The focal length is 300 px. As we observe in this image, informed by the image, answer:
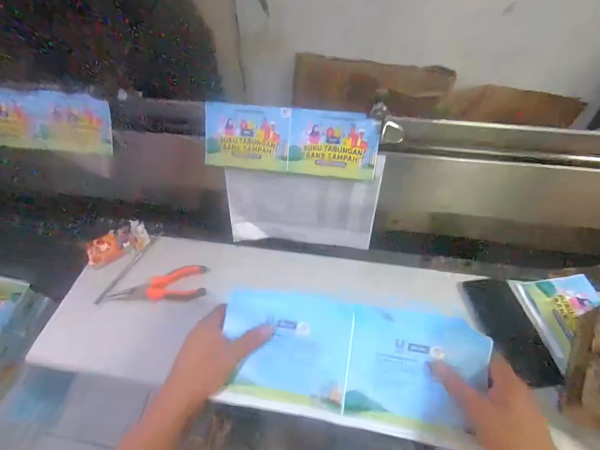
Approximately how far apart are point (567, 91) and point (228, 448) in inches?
54.52

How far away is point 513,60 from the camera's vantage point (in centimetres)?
112.3

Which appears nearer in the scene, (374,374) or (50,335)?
(374,374)

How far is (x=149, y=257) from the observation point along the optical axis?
550 mm

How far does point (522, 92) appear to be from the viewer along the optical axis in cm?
96.9

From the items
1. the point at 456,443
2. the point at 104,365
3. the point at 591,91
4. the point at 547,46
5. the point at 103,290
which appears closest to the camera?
the point at 456,443

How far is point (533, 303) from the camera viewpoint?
476 mm

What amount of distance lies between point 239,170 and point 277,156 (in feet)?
0.261

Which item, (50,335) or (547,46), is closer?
(50,335)

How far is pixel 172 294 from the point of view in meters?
0.498

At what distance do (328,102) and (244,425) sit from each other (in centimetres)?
93.9

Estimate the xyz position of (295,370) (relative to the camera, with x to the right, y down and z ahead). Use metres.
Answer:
(-0.006, 0.169, 0.348)

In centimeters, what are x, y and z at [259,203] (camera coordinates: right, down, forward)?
(-8.2, -4.4, 59.9)

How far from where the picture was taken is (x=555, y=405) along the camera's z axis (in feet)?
1.311

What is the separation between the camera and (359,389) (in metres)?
0.340

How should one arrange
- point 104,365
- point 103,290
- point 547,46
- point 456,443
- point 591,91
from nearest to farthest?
point 456,443 < point 104,365 < point 103,290 < point 591,91 < point 547,46

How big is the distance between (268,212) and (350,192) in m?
0.169

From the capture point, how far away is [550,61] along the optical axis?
3.398 ft

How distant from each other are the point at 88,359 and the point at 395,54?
1372 millimetres

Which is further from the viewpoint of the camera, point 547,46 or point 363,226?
point 547,46

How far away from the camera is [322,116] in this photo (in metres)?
0.507

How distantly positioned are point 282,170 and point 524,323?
0.461 meters

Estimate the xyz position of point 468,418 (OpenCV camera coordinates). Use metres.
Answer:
(0.175, 0.201, 0.312)
